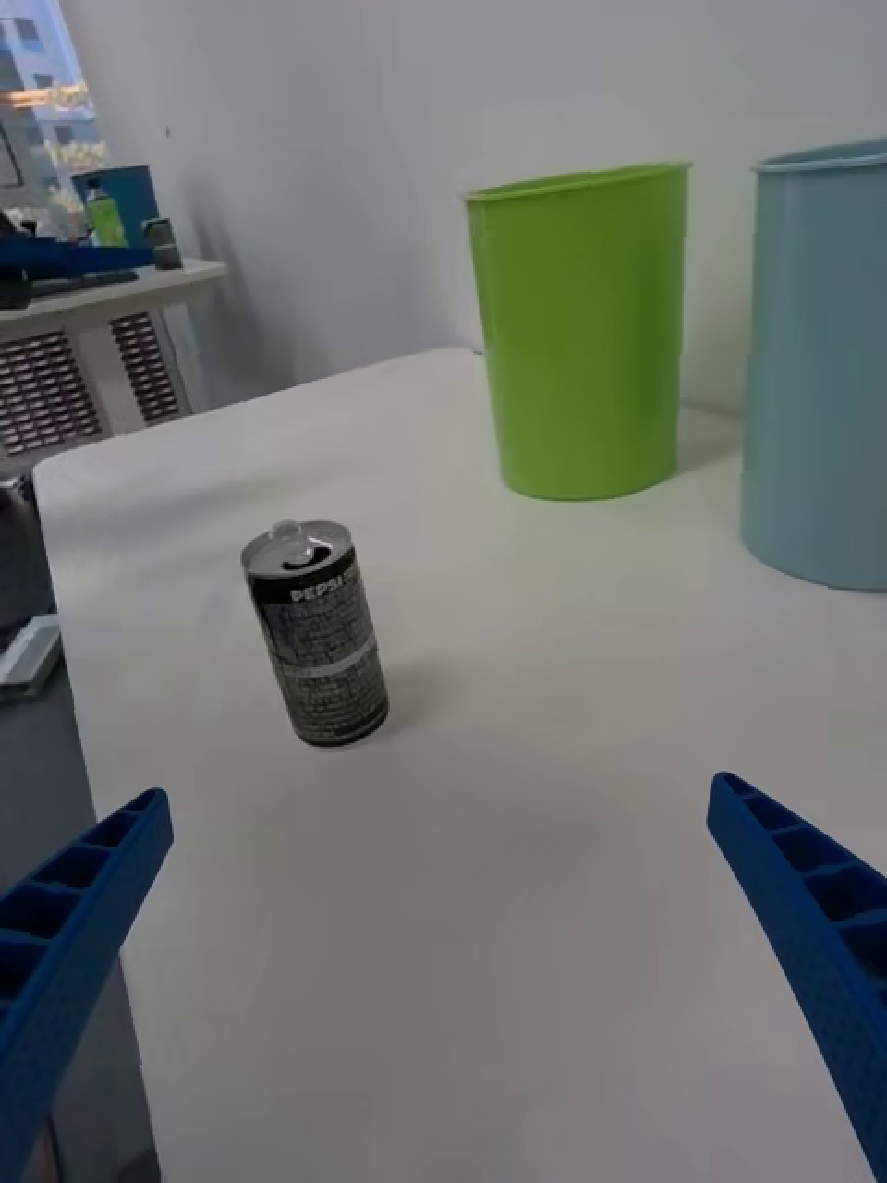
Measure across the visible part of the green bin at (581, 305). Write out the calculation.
Actual size ≈ 14.4 cm
Opposite edges: (487, 347), (681, 324)
Size in pixels = √((681 − 487)² + (347 − 324)²) = 195 px
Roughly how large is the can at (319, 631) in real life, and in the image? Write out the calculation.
Actual size ≈ 11.2 cm
Opposite edges: (288, 522), (351, 742)
Size in pixels = √((351 − 288)² + (742 − 522)²) = 229 px
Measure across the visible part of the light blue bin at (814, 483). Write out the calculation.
Actual size ≈ 25.3 cm
Opposite edges: (814, 150), (814, 581)
Size in pixels = 581 − 150 = 431 px
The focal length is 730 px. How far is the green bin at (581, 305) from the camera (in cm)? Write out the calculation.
Depth = focal length × actual size / size in pixels = 730 × 14.4 / 195 = 53.9 cm
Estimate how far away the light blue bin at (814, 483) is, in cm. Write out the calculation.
Depth = focal length × actual size / size in pixels = 730 × 25.3 / 431 = 42.9 cm
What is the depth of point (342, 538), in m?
0.34
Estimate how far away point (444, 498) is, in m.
0.61
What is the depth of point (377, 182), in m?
1.12
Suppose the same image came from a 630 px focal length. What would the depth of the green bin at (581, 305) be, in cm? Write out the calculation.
Depth = focal length × actual size / size in pixels = 630 × 14.4 / 195 = 46.5 cm
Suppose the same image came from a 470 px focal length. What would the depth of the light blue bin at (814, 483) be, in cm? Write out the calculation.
Depth = focal length × actual size / size in pixels = 470 × 25.3 / 431 = 27.6 cm
